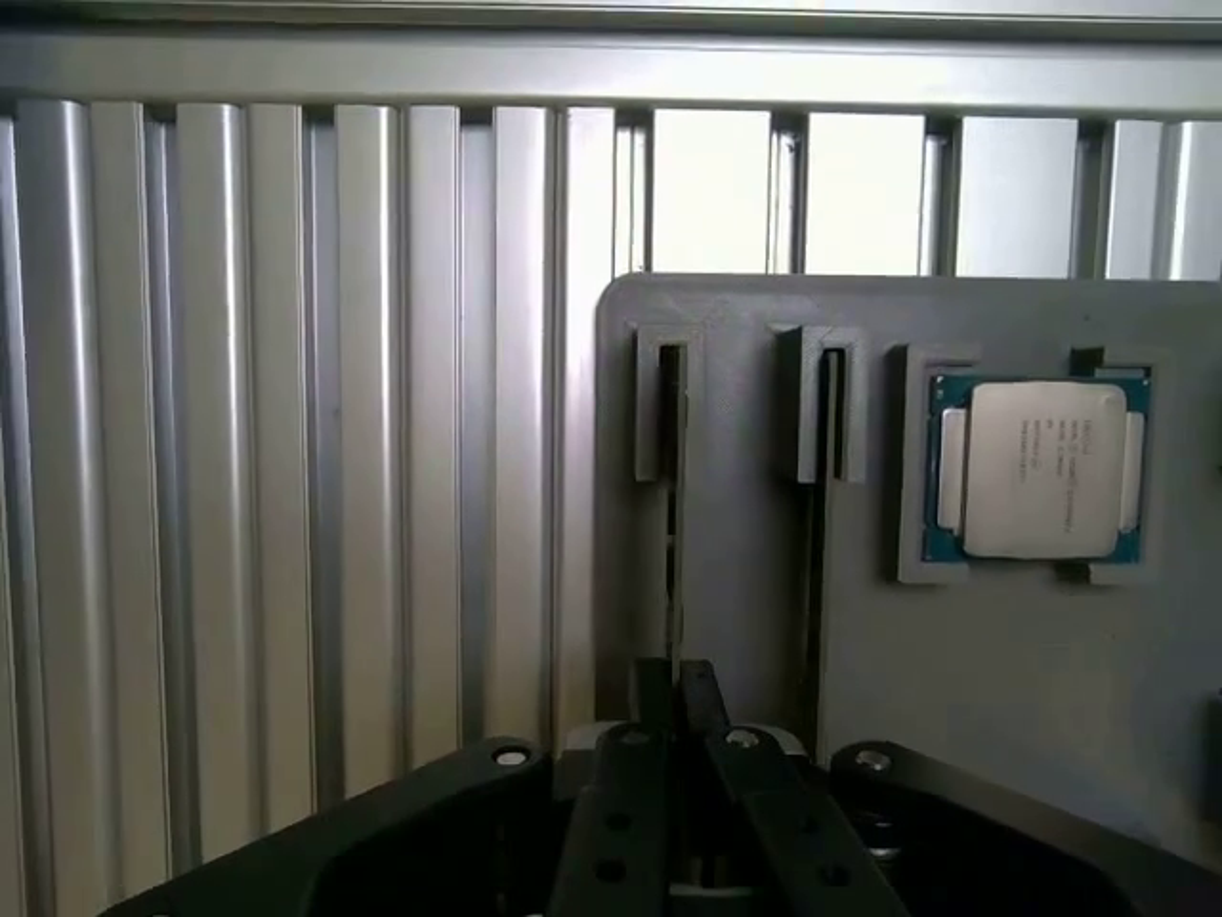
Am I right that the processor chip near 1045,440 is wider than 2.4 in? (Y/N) N
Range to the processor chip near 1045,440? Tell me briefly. About 6.9 in.
